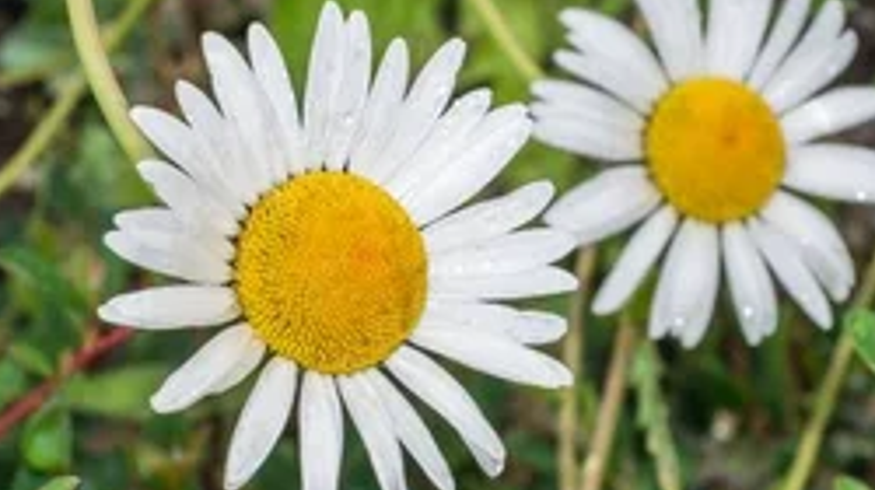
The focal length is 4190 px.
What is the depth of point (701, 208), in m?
0.416
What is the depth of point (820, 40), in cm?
41.4
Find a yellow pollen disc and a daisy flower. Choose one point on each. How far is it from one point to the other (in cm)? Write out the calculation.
Yellow pollen disc: at (330, 271), depth ~ 36.6 cm
Daisy flower: at (341, 257), depth ~ 36.6 cm
Difference across the image ~ 0.2 cm
Depth difference = 36.6 - 36.6 = 0.0 cm
Distance = sqrt(difference across the image**2 + depth difference**2) = sqrt(0.2**2 + 0.0**2) = 0.2 cm
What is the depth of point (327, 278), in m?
0.366
